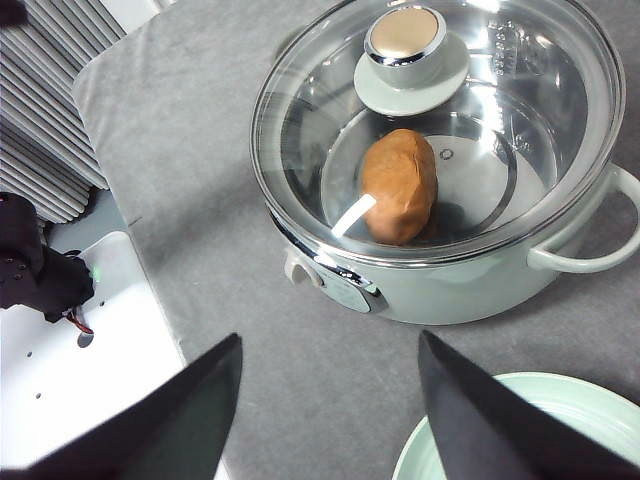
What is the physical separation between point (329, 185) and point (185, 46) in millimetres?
374

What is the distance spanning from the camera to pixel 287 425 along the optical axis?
0.373 metres

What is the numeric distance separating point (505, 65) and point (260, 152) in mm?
199

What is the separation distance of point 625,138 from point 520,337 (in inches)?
8.00

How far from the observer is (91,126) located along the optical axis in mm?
618

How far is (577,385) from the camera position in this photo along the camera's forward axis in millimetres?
304

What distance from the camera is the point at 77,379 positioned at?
44.6 centimetres

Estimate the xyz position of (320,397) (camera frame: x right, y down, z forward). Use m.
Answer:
(-0.007, 0.132, 0.375)

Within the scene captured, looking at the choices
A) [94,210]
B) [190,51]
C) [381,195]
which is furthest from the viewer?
[94,210]

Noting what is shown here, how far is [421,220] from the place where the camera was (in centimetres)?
33.2

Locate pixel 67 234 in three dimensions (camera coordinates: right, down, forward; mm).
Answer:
(-917, -14, 1596)

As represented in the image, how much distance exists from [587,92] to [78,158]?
157.9cm

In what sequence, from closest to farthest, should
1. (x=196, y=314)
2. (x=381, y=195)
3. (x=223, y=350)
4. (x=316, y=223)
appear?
(x=223, y=350) → (x=316, y=223) → (x=381, y=195) → (x=196, y=314)

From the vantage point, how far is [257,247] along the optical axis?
457 millimetres

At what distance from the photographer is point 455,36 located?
10.57 inches

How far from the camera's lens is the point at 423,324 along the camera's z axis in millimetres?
341

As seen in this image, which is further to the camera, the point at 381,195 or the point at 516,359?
the point at 516,359

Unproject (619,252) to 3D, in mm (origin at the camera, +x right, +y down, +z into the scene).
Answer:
(154, 7, 241)

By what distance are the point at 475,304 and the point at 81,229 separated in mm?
1603

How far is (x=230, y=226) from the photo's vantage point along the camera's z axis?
47.8cm

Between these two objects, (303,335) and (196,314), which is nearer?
(303,335)

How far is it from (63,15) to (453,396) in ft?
4.813

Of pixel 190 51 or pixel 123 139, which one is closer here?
pixel 123 139
